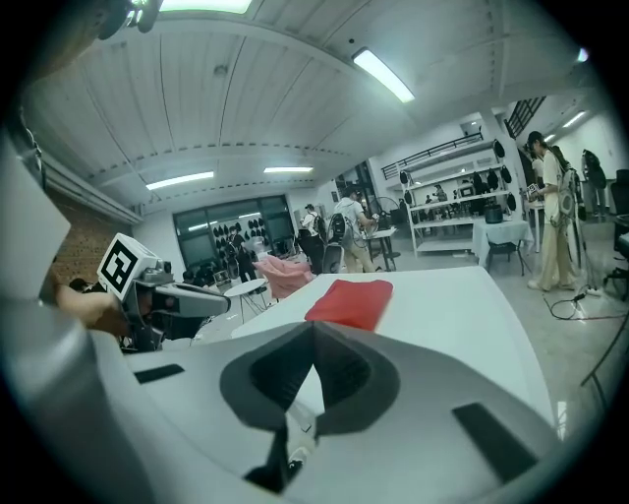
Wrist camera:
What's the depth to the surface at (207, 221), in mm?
about 3729 mm
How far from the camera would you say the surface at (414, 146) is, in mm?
about 6144 mm
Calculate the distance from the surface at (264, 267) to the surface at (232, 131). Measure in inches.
about 84.2 in
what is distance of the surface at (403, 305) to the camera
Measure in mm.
about 398 mm
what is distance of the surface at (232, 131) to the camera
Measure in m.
about 1.730 m
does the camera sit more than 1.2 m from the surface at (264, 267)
yes
